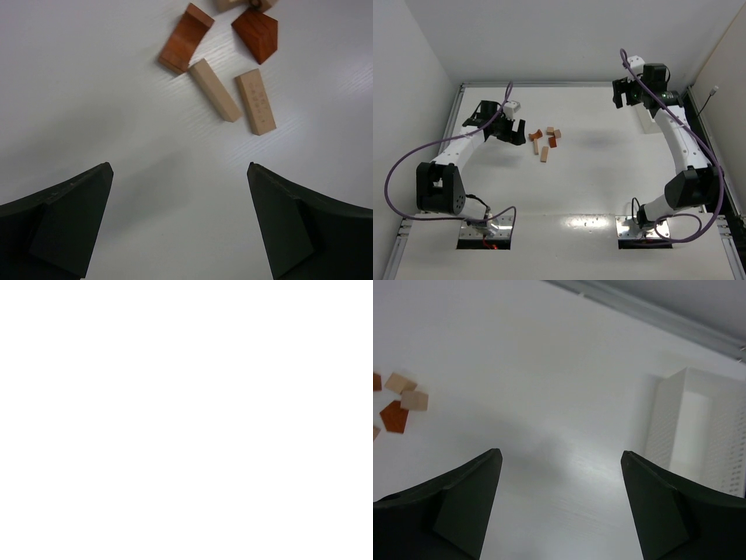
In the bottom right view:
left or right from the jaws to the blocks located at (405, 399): left
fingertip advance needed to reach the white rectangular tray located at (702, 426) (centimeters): 20
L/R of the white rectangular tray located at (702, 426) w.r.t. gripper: right
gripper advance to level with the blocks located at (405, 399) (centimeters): 20
